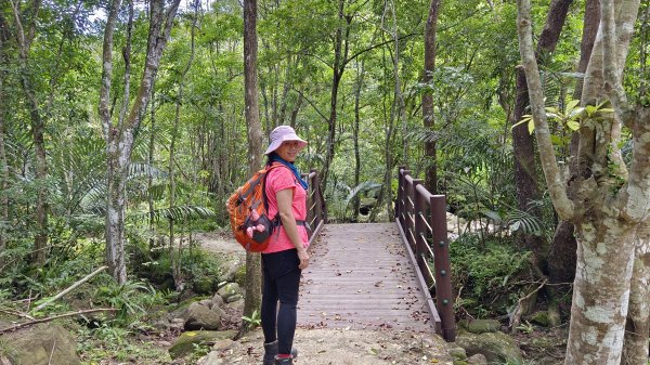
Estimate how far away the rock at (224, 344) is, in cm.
424.6
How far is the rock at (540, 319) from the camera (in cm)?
610.5
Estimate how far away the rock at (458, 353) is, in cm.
383.0
